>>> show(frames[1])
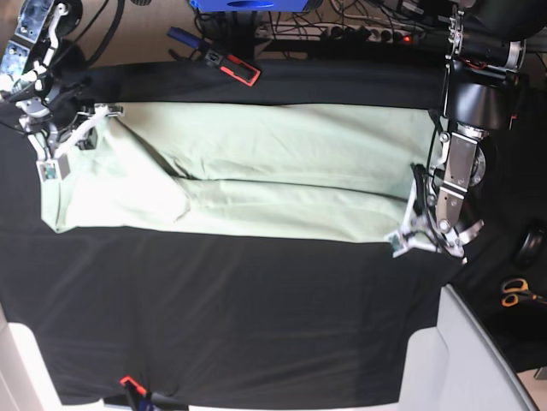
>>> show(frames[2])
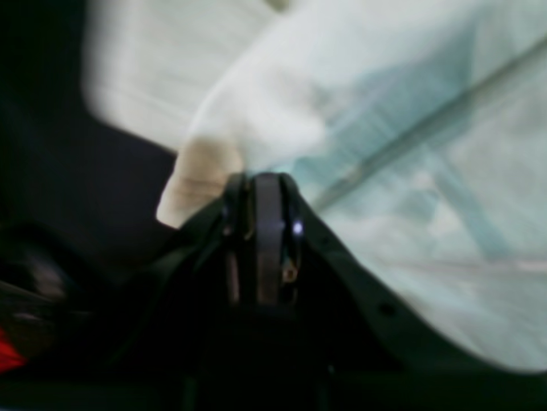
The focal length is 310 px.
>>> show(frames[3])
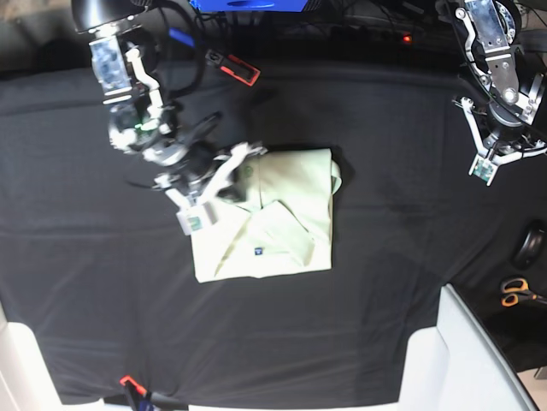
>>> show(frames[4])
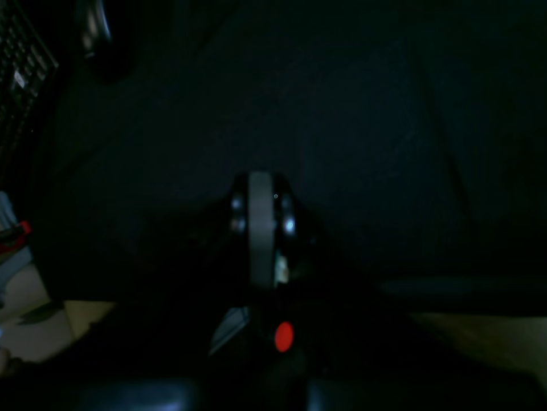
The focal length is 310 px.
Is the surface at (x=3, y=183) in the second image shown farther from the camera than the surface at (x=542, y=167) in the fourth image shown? Yes
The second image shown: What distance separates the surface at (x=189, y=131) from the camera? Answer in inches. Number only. 5
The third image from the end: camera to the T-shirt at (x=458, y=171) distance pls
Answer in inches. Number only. 4
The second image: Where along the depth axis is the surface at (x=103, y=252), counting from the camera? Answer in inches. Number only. 11
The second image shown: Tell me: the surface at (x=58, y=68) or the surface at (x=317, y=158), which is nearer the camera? surface at (x=317, y=158)
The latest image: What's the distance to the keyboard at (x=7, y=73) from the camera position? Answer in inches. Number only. 17
